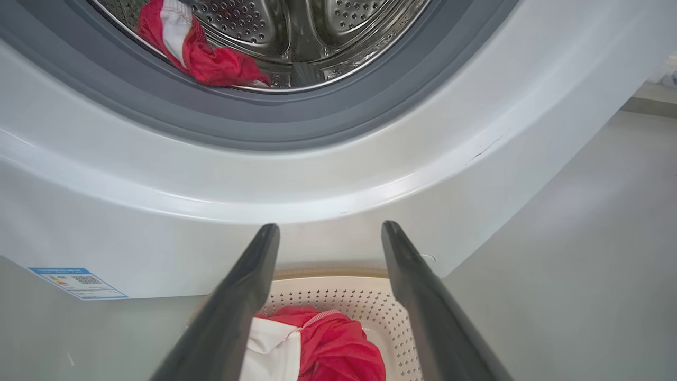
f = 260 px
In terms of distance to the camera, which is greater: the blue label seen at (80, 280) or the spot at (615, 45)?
The blue label seen at (80, 280)
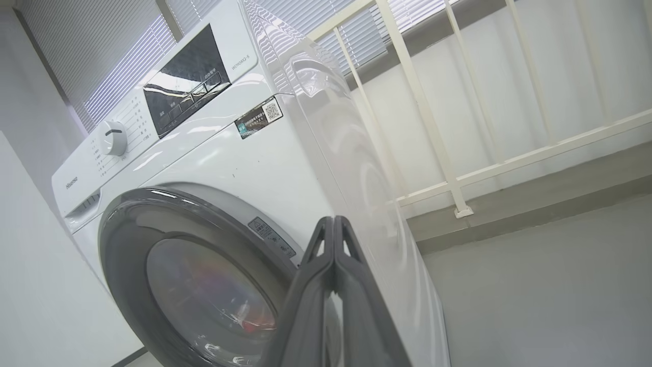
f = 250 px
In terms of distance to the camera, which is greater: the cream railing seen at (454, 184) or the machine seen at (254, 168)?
The cream railing
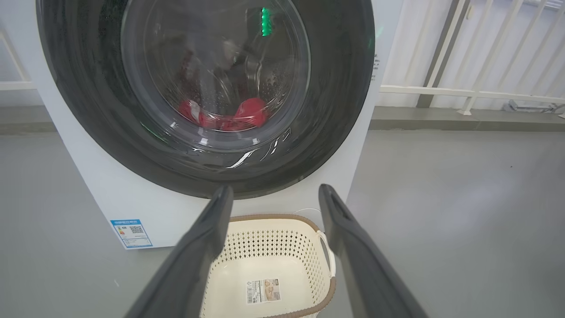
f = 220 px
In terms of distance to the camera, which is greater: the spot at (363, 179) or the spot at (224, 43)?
The spot at (363, 179)
